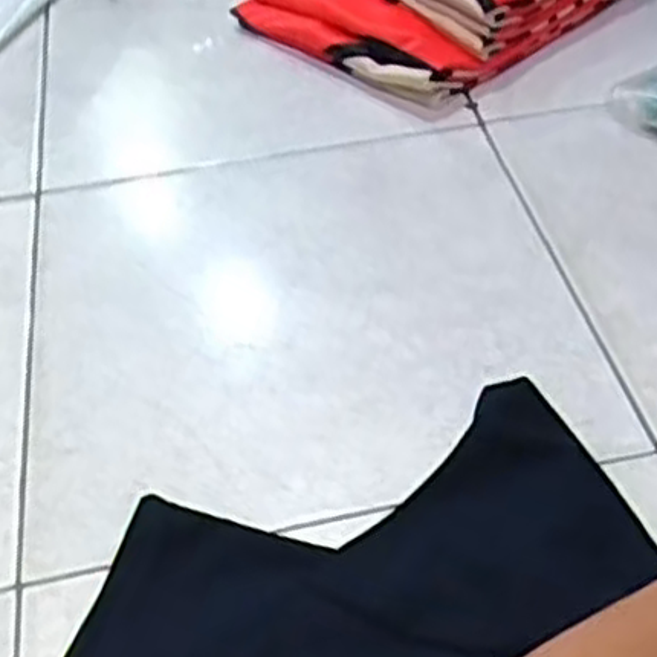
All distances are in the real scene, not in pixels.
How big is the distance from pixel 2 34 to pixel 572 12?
569 millimetres

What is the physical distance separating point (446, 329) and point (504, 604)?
0.778ft

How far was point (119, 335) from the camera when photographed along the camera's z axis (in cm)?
74.3

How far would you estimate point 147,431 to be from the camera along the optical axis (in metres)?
0.671

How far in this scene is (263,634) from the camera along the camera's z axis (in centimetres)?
55.2

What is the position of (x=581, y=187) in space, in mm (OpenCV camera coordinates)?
(211, -118, 826)

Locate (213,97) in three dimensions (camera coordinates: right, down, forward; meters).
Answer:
(-0.109, -0.219, 0.959)

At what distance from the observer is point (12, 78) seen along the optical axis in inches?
38.85

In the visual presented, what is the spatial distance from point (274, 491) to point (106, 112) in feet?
1.552

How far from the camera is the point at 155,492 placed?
2.026 feet

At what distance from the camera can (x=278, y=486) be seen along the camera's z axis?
0.632 meters

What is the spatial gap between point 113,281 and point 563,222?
13.96 inches

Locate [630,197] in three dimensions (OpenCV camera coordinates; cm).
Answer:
(24.4, -10.6, 79.9)

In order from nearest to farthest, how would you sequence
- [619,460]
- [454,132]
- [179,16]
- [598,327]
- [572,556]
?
[572,556], [619,460], [598,327], [454,132], [179,16]

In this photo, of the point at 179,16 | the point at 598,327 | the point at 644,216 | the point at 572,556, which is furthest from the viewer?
the point at 179,16

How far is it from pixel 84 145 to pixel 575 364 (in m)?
0.498

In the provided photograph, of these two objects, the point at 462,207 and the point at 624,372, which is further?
the point at 462,207

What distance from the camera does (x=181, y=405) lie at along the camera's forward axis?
0.683m

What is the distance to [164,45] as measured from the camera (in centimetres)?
102.1

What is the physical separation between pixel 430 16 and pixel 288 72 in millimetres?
146

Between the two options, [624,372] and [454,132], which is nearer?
[624,372]

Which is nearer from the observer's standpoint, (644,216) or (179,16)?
(644,216)

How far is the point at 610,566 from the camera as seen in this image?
0.551 meters
